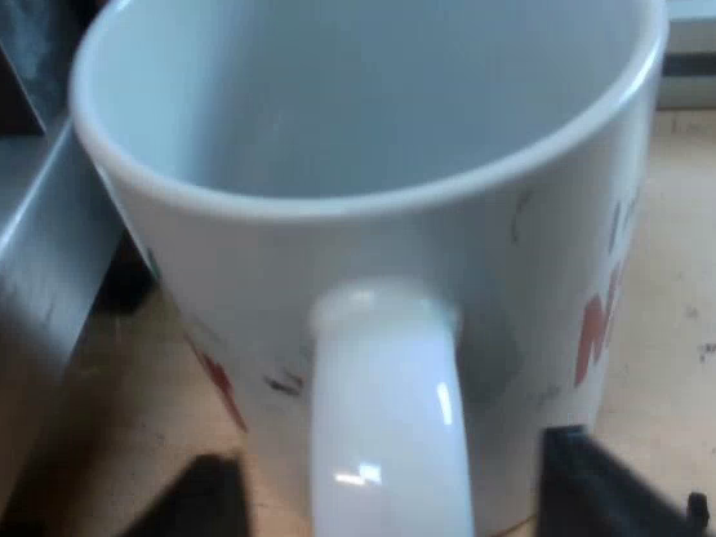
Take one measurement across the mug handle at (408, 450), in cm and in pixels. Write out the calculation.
True size ≈ 1.7 cm
Edges: (309, 459), (466, 446)
Apparent size = √((466 − 309)² + (459 − 446)²) = 158 px
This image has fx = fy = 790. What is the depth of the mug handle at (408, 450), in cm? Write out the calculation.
Depth = focal length × true size ÷ apparent size = 790 × 1.7 ÷ 158 = 8.5 cm
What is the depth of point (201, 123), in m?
0.139
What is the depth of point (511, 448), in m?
0.133
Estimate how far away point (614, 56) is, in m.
0.115
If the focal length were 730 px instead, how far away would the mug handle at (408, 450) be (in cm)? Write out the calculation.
Depth = focal length × true size ÷ apparent size = 730 × 1.7 ÷ 158 = 7.9 cm
